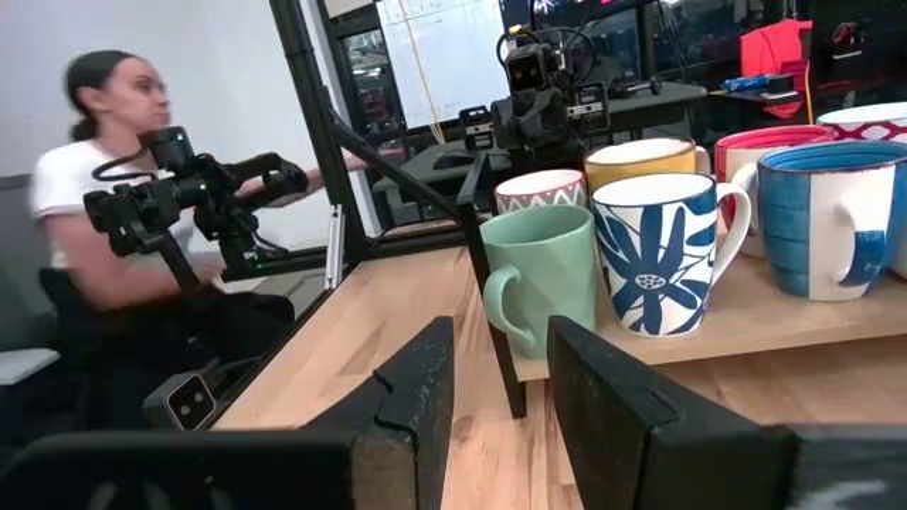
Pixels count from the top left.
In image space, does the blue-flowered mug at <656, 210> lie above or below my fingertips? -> The blue-flowered mug at <656, 210> appears above the fingertips in the image.
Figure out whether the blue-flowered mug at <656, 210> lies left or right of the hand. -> That's right.
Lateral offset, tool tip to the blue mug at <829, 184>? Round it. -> Probably 0.23m to the right.
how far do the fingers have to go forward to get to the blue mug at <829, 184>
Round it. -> About 0.20m, forward only.
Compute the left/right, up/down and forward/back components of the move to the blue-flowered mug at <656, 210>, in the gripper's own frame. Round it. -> Go 0.11m to the right, 0.02m down and 0.19m forward.
